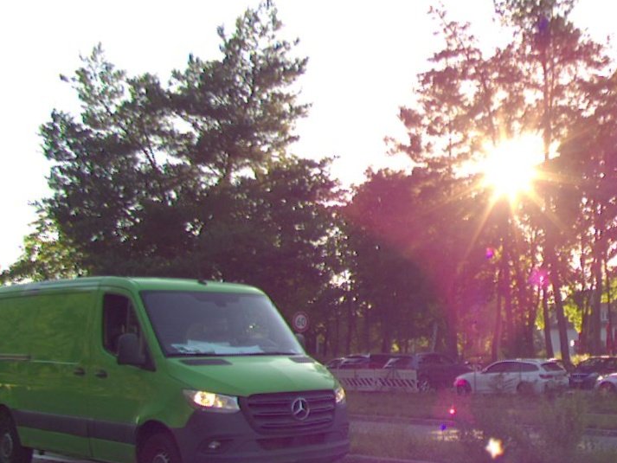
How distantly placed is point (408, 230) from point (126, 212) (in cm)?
2059

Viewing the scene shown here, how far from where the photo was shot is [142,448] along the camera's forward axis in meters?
8.80

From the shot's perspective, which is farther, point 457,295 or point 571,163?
point 457,295

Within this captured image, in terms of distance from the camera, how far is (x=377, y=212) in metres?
54.1

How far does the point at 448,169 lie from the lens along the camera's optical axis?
47794 millimetres

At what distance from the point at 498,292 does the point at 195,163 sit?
74.5 feet

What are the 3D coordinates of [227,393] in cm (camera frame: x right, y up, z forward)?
(-82, -162, 901)

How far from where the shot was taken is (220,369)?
931 centimetres

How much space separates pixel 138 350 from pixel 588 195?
107ft

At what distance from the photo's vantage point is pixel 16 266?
45506 mm

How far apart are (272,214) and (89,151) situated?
268 inches

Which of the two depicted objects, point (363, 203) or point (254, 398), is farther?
point (363, 203)

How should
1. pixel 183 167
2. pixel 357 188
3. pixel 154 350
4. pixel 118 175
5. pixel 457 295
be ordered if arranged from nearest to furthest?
pixel 154 350
pixel 118 175
pixel 183 167
pixel 457 295
pixel 357 188

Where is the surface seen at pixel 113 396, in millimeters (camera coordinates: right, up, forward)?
(-1979, -1672, 9263)

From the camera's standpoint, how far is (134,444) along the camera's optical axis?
9.01 meters

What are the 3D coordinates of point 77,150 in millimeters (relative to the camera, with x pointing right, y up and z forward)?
(-8030, 2694, 33207)

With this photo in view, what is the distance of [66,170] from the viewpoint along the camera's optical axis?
3324 cm

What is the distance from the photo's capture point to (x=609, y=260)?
123 ft

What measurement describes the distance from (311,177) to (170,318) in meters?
25.6

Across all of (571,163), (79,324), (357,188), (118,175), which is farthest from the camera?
(357,188)

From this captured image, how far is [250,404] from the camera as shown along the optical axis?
30.3ft

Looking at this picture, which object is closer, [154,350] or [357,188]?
[154,350]

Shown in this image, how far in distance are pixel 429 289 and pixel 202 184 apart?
17.5 meters
